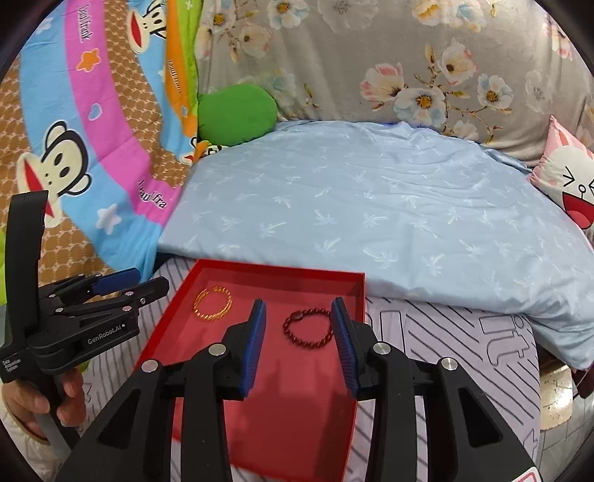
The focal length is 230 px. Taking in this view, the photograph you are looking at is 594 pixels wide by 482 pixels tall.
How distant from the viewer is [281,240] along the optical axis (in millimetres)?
356

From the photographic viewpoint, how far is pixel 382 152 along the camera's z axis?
2.024ft

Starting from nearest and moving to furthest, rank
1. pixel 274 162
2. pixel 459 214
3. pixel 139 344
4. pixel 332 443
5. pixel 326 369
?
pixel 332 443 < pixel 326 369 < pixel 139 344 < pixel 459 214 < pixel 274 162

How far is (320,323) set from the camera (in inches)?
11.00

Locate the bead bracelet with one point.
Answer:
(308,328)

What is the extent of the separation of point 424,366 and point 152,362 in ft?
0.323

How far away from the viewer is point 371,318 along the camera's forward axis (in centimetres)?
27.6

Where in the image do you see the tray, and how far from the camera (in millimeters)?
(167,319), 253 millimeters

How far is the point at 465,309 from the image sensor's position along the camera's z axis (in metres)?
0.258

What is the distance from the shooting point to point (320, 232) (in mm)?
362

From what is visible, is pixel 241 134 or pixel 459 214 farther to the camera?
pixel 241 134

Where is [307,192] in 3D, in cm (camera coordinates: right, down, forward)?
(1.8, -11.6, 45.7)

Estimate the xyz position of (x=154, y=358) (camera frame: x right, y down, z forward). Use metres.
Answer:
(-0.180, 0.137, 0.223)

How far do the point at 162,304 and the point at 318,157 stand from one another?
0.524m

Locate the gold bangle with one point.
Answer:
[212,302]

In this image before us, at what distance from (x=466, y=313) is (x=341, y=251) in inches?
8.22

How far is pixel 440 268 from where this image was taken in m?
0.279

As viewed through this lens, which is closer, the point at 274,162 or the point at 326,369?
the point at 326,369

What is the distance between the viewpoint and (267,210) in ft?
1.388

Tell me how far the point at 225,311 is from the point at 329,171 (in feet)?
1.294
